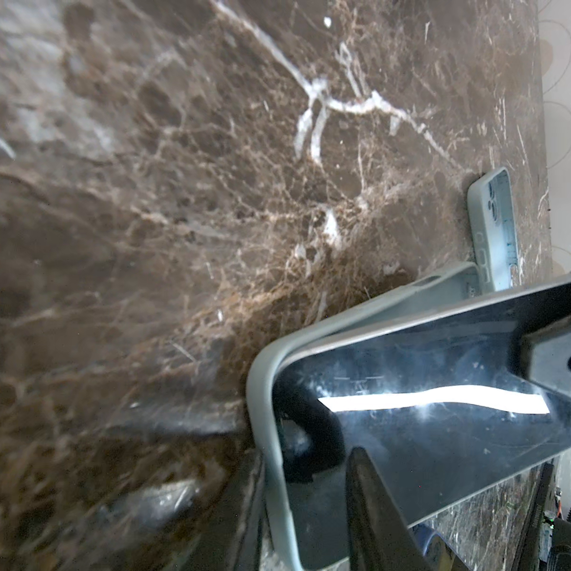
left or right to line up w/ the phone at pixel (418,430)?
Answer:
right
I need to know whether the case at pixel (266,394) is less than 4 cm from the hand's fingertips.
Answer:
Yes
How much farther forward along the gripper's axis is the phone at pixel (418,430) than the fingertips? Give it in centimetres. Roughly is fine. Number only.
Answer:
2
